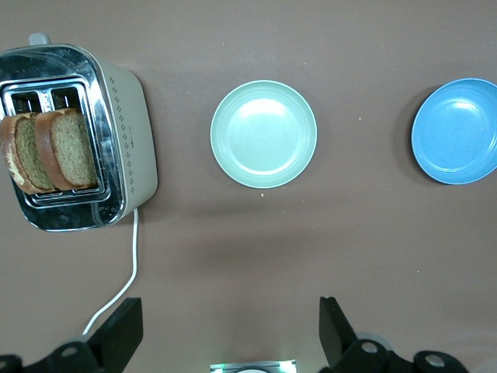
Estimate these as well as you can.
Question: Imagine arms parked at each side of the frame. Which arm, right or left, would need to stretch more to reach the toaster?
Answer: right

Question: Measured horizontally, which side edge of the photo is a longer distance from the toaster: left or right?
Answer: right

